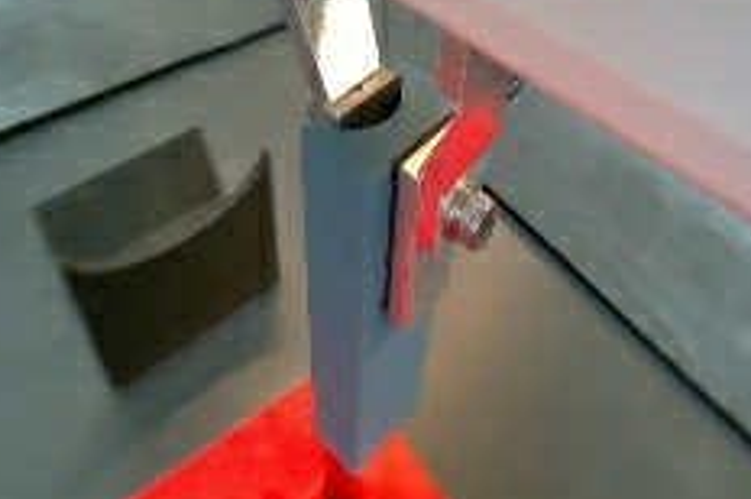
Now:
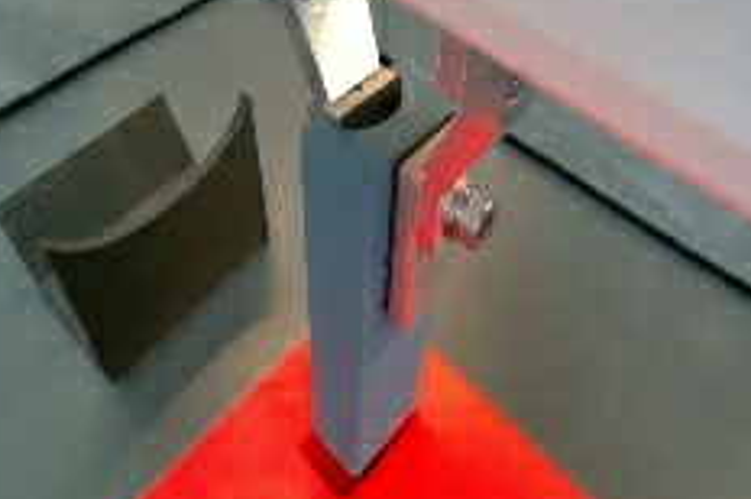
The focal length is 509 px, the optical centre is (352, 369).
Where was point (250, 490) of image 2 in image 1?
out of view
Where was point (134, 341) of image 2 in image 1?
[137, 357]
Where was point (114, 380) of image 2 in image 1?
[115, 392]
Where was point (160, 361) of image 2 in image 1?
[159, 379]
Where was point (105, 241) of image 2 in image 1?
[117, 265]
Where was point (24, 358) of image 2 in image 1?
[39, 349]
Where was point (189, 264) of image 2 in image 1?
[197, 295]
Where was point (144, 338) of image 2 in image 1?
[147, 355]
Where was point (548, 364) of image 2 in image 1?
[526, 465]
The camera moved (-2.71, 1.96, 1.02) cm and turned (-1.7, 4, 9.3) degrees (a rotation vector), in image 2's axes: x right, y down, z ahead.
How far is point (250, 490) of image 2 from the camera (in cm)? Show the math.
Match in image 1: out of view, so can't triangulate
Estimated depth ~ 19.4 cm
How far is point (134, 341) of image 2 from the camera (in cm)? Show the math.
Match in image 1: (137, 357)
Lens distortion: small
Without the rotation = (137, 357) rotated by (1.7, -4, -9.3) degrees = (94, 380)
Parallax in x = 94 - 134 = -40 px
Pixels from centre = 94 - 352 = -258 px
Depth = (focal length * move right - pixels from centre * move ahead) / parallax = (509 * (-2.71) - (-258) * 1.02) / (-40) = (-1379.39 - (-263.16)) / (-40) = -1116.23 / (-40) = 27.9 cm
